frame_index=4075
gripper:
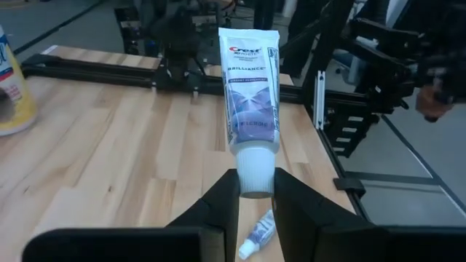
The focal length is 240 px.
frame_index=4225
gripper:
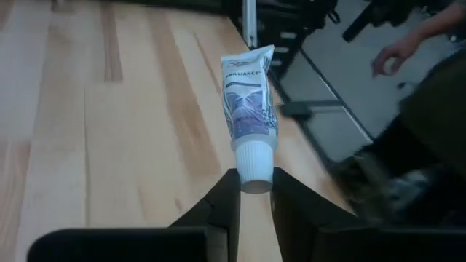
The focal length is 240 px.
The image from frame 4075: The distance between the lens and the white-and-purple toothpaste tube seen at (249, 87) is 12 centimeters.
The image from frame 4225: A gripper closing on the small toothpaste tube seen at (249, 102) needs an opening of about 2 centimeters.
